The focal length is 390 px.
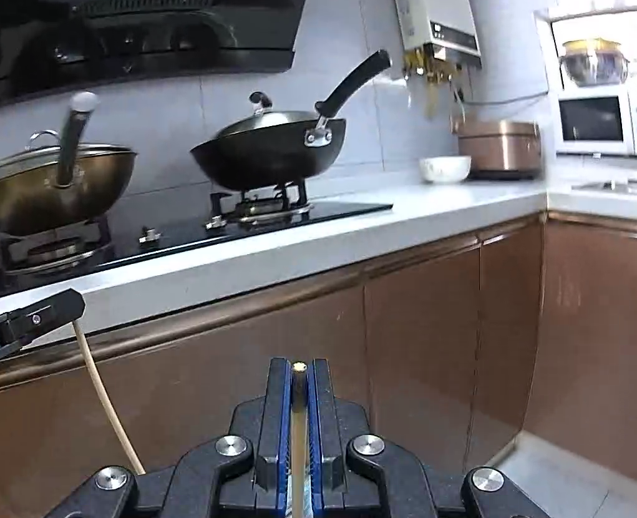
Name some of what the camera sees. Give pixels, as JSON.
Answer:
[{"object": "thin pale wooden chopstick", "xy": [299, 470]}]

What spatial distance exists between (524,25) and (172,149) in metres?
1.38

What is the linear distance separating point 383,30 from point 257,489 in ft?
4.74

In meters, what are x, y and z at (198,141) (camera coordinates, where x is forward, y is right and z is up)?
(0.926, -0.305, 0.303)

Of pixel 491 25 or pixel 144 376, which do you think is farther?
pixel 491 25

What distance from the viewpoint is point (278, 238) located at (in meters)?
0.50

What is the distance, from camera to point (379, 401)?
59.1cm

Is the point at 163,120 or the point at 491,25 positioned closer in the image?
the point at 163,120

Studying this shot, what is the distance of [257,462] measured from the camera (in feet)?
0.24

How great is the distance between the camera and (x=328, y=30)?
108.7cm

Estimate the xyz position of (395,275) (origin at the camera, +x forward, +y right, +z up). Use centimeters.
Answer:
(56.5, 11.4, -2.4)

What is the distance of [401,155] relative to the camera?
129.8 centimetres

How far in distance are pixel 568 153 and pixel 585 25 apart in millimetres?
529

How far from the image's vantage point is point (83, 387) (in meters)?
0.34

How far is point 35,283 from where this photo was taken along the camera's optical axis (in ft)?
1.26

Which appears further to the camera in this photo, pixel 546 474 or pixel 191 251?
pixel 546 474

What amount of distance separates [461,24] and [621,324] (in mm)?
1175

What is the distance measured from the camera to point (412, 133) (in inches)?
51.78
